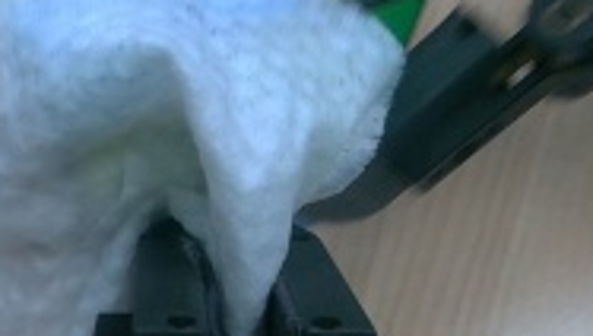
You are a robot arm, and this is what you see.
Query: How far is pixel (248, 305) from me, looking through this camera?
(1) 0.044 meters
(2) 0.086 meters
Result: (2) 0.086 meters
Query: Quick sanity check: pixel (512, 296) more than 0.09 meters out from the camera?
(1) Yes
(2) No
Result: (1) Yes
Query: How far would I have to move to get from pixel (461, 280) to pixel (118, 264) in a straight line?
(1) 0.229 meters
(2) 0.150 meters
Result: (2) 0.150 meters
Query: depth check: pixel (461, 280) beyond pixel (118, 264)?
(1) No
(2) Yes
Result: (2) Yes
